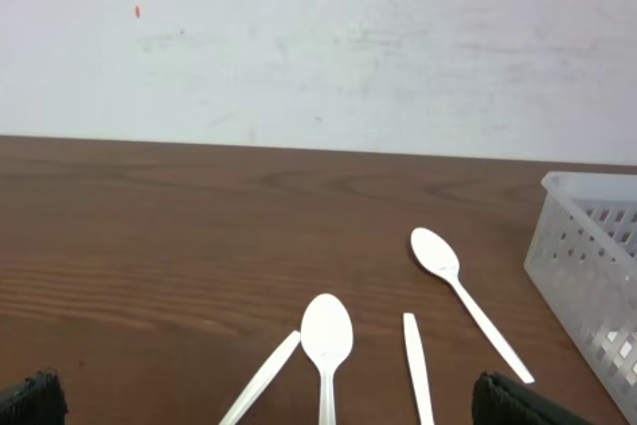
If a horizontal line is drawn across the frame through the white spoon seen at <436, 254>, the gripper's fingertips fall below it.
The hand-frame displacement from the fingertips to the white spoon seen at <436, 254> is 15.6 cm to the right, 11.1 cm down and 27.9 cm forward.
